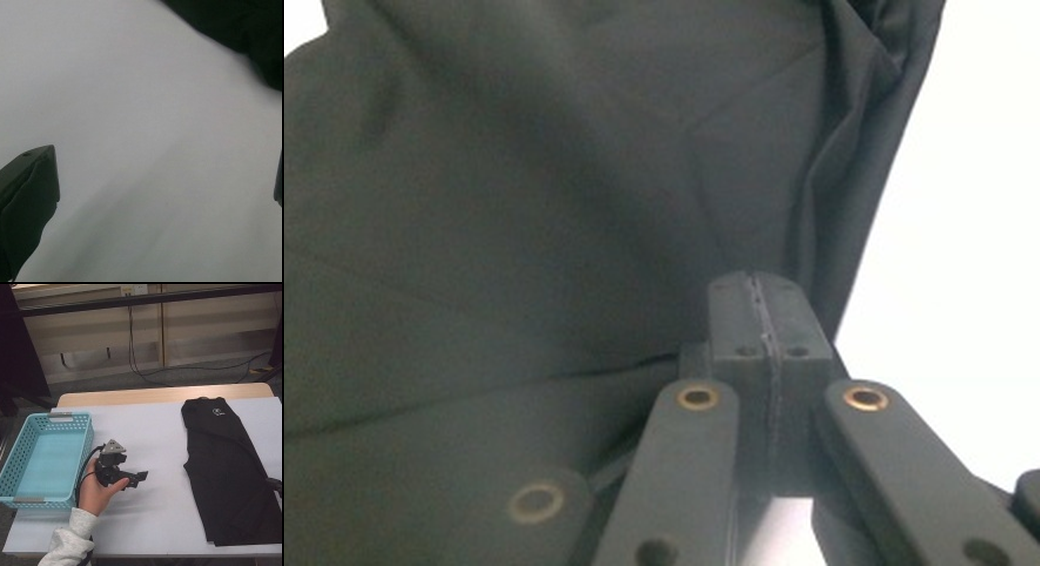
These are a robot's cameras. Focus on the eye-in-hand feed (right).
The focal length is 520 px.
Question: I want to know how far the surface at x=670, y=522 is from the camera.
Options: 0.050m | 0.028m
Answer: 0.050m

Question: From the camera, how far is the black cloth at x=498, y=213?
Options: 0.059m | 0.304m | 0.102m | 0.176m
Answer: 0.176m

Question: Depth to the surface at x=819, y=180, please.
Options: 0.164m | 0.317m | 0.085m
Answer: 0.164m

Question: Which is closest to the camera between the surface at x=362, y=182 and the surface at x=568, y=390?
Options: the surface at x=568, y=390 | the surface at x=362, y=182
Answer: the surface at x=568, y=390

